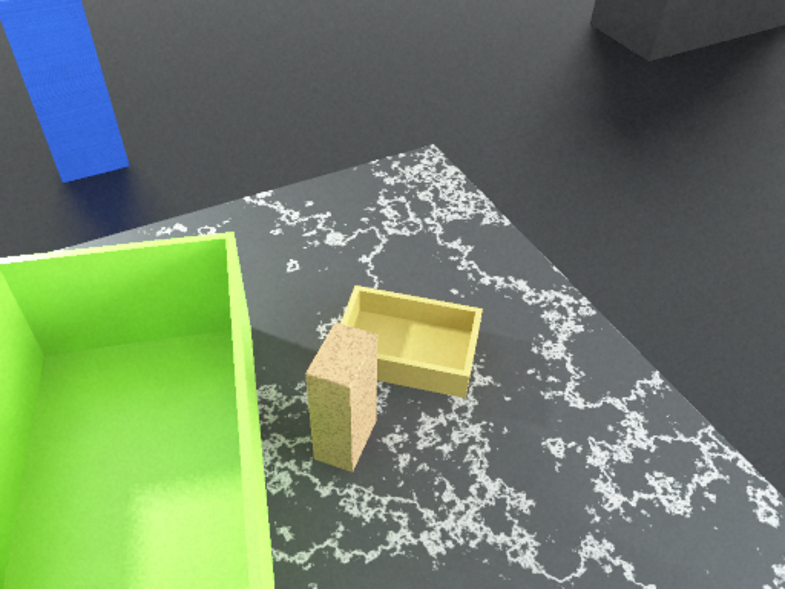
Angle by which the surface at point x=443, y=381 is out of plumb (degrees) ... 0
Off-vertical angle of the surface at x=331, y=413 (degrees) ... 0
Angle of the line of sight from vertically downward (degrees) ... 44
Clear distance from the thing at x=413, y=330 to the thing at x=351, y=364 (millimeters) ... 40
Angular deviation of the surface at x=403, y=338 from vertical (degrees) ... 90
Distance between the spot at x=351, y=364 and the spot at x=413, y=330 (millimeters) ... 186
